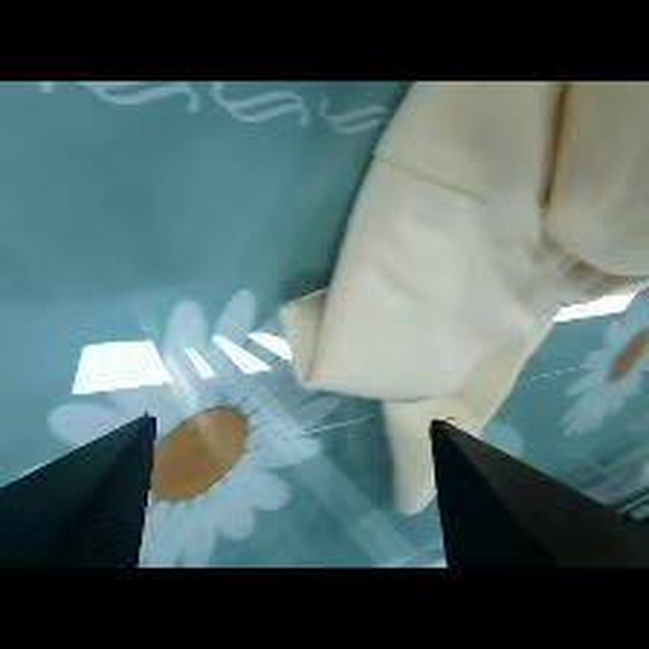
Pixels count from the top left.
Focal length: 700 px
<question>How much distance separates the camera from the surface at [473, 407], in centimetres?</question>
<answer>about 32.0 centimetres</answer>
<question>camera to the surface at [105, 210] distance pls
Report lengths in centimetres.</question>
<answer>about 17.1 centimetres</answer>
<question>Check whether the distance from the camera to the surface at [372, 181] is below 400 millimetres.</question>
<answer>yes</answer>
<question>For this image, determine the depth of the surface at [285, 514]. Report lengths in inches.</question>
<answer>about 11.3 inches</answer>
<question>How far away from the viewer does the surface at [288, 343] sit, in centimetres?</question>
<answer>about 23.2 centimetres</answer>
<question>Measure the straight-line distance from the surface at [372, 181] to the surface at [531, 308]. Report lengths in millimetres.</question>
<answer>about 121 millimetres</answer>
